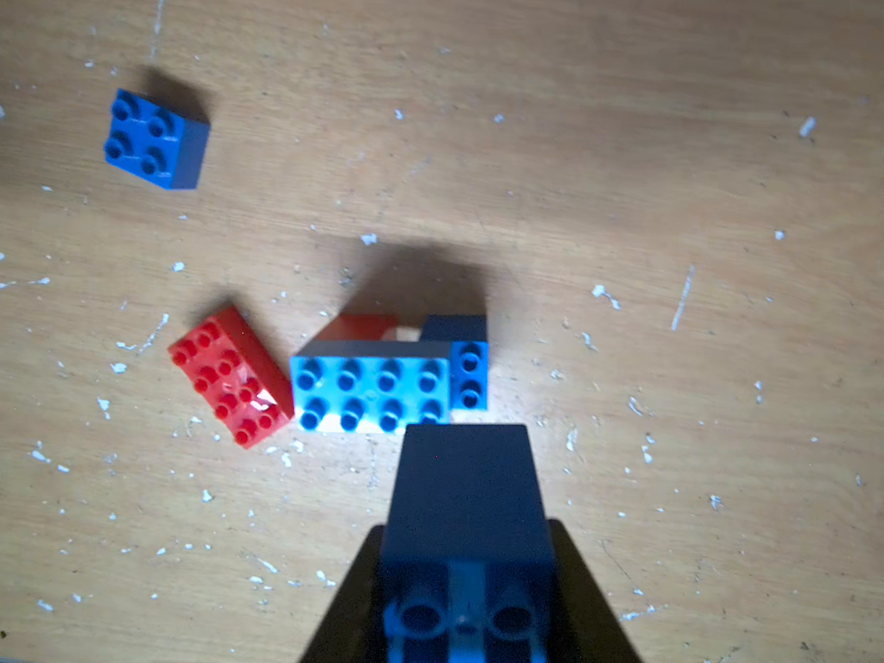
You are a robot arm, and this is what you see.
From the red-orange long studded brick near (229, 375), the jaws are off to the right as seen in the photo.
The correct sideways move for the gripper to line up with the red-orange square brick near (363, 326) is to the left.
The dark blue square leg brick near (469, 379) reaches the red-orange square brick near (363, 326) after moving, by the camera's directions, 5.1 cm to the left, 2.1 cm up and 2.3 cm forward.
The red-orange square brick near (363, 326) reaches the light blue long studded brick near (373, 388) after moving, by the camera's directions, 1.2 cm to the right, 2.1 cm down and 4.1 cm back.
